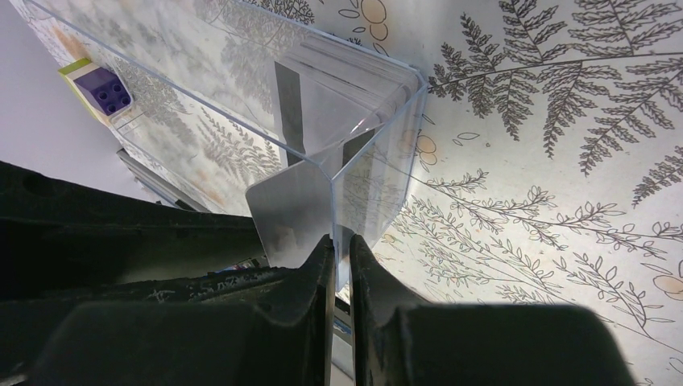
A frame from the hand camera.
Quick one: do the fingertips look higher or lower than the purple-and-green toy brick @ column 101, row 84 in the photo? Lower.
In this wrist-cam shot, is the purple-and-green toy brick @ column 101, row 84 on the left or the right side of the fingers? Left.
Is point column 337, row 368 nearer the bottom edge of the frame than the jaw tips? Yes.
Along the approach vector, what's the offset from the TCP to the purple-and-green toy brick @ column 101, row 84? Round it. 24 centimetres.
